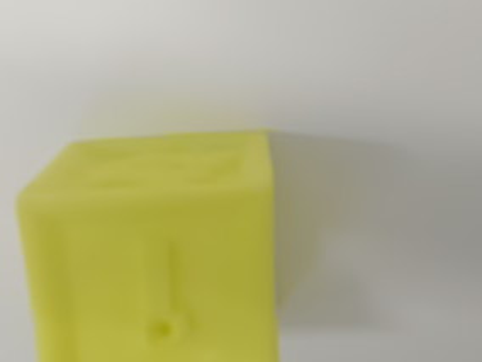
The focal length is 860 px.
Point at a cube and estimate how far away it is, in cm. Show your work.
Pixel: (146, 233)
Opposite edges: (29, 281), (271, 271)
Span in the image = √((271 − 29)² + (281 − 271)²) = 242 px
True span ≈ 5.3 cm
Depth = focal length × true span ÷ span in the image = 860 × 5.3 ÷ 242 = 18.8 cm
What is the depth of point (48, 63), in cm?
22.3
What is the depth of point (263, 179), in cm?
18.6
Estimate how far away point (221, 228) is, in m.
0.184
